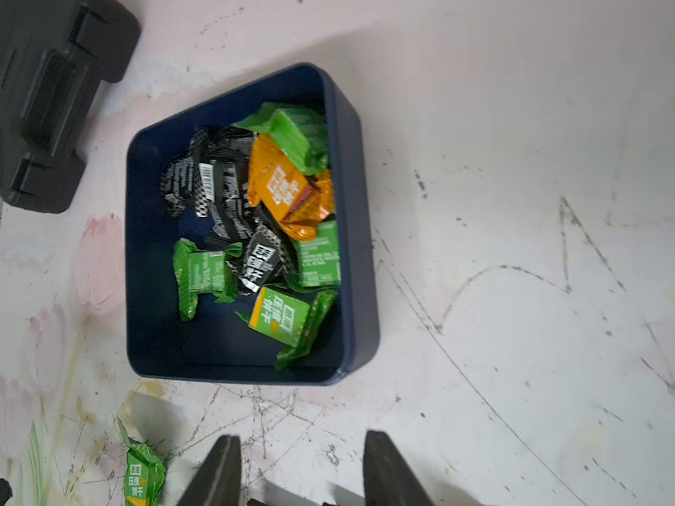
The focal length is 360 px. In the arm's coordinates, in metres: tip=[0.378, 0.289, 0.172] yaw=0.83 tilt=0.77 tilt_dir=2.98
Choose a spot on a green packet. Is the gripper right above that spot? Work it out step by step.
Green packet: pixel (293, 124)
Where the gripper would land: (410, 371)
Offset right in the image ≈ -0.053 m
Offset up in the image ≈ 0.144 m
Image right, in the arm's axes = (cos(yaw), sin(yaw)) = (cos(0.83), sin(0.83)) = (0.675, 0.738)
Image up, in the arm's axes = (-sin(yaw), cos(yaw)) = (-0.738, 0.675)
Move = offset right * image right + offset up * image up = -0.053 * (0.675, 0.738) + 0.144 * (-0.738, 0.675) = (-0.142, 0.058) m
Goal = tip + move = (0.378, 0.289) + (-0.142, 0.058) = (0.236, 0.347) m
Distance to move = sqrt((-0.142)^2 + 0.058^2) = 0.153 m
Lined up (within 0.02 m)? 0.153 >= 0.02, so no
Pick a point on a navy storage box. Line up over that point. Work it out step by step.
Navy storage box: pixel (213, 348)
Where the gripper would land: (410, 371)
Offset right in the image ≈ -0.165 m
Offset up in the image ≈ 0.007 m
Image right, in the arm's axes = (cos(yaw), sin(yaw)) = (cos(0.83), sin(0.83)) = (0.675, 0.738)
Image up, in the arm's axes = (-sin(yaw), cos(yaw)) = (-0.738, 0.675)
Move = offset right * image right + offset up * image up = -0.165 * (0.675, 0.738) + 0.007 * (-0.738, 0.675) = (-0.117, -0.117) m
Goal = tip + move = (0.378, 0.289) + (-0.117, -0.117) = (0.261, 0.172) m
Distance to move = sqrt((-0.117)^2 + (-0.117)^2) = 0.165 m
Already lined up (within 0.02 m)? 0.165 >= 0.02, so no
